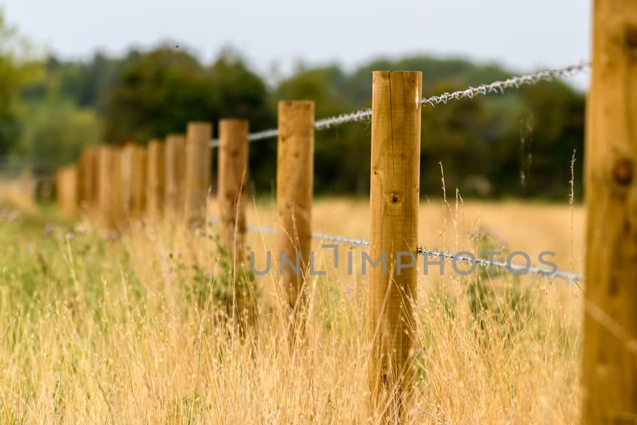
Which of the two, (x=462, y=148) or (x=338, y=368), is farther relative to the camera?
(x=462, y=148)

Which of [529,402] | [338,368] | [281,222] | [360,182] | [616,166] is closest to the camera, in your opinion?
[616,166]

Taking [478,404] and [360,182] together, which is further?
[360,182]

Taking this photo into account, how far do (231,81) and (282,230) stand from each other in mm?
70074

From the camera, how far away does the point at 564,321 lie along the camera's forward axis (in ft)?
21.3

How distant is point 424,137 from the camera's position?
75.3 m

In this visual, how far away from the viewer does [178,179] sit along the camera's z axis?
55.1 feet

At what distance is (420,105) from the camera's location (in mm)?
7264

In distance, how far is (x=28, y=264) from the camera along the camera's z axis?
1358 centimetres

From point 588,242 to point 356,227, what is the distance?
86.6 feet

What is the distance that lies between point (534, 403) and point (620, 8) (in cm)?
210

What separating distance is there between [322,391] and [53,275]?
6120 millimetres

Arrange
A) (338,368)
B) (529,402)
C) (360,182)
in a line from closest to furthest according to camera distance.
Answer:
(529,402) < (338,368) < (360,182)

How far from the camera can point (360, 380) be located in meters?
7.03

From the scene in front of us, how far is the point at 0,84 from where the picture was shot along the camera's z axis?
152 feet

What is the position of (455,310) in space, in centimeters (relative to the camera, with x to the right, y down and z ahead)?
(51, 36, 719)

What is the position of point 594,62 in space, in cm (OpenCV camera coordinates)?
(58, -31, 409)

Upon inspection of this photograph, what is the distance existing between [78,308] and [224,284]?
1.03 meters

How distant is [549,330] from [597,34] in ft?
7.52

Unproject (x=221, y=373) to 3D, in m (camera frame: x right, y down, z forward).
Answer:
(-0.36, 0.60, 7.25)

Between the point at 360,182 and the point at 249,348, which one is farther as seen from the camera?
the point at 360,182

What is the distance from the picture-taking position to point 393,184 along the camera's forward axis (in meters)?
7.27

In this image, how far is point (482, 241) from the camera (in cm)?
1215
